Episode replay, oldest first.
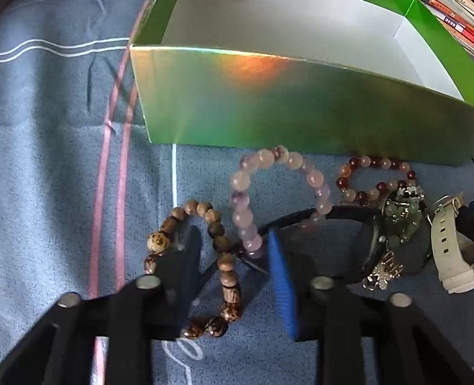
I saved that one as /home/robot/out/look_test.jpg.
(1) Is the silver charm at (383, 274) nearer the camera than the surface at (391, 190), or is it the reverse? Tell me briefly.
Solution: the silver charm at (383, 274)
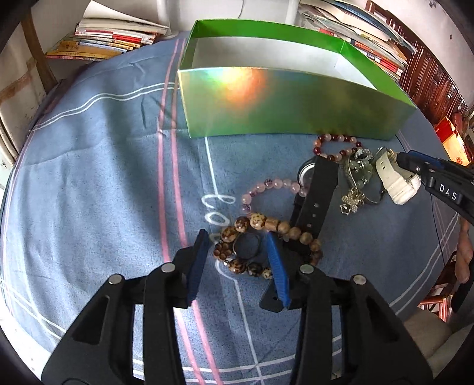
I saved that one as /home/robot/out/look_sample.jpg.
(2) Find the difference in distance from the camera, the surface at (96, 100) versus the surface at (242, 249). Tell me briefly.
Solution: By about 2.5in.
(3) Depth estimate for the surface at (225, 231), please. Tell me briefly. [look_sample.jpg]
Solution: I'd say 4.8in.
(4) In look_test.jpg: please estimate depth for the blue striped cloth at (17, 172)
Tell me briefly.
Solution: Looks like 5.3in.
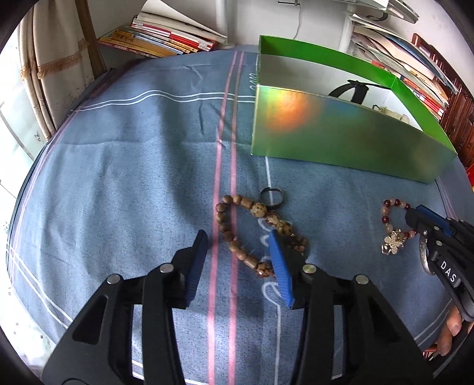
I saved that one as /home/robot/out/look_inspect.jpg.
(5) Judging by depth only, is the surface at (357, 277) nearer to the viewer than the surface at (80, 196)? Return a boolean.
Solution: True
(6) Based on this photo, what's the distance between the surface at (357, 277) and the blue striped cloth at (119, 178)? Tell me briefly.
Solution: About 8.2in, straight-line.
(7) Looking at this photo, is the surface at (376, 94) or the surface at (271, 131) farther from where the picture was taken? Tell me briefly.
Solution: It would be the surface at (376, 94).
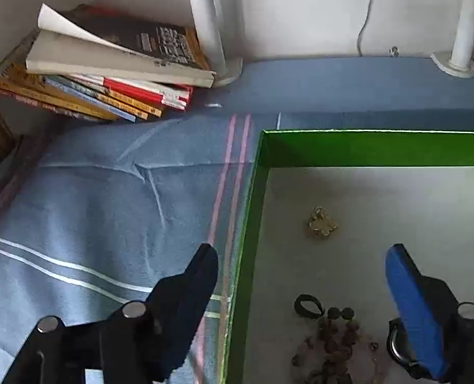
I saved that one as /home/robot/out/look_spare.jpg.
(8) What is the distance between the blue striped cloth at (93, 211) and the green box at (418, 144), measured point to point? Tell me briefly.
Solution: They're about 11.4in apart.
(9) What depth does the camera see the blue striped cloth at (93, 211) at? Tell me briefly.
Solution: Depth: 11.5in.
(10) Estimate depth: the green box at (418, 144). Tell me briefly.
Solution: The green box at (418, 144) sits about 7.4in away.
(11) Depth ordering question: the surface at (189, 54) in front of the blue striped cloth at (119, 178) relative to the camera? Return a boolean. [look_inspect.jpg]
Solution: False
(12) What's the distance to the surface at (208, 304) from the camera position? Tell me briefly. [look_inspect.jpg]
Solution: Approximately 4.1in.
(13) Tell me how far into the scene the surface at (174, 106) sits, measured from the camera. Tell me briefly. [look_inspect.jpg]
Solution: The surface at (174, 106) sits about 8.5in away.
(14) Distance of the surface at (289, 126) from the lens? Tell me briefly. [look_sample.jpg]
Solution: It's 6.5in away.
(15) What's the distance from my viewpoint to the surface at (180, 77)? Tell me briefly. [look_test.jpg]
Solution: The camera is 4.2in from the surface at (180, 77).
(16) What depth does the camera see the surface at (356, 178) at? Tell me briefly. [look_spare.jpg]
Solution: I'd estimate 8.7in.
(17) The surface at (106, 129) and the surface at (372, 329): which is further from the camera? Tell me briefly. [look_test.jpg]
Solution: It's the surface at (106, 129).
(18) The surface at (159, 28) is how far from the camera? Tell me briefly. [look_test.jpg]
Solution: The camera is 5.1in from the surface at (159, 28).
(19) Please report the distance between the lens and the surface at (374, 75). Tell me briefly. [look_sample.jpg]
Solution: Roughly 7.3in from the viewpoint.
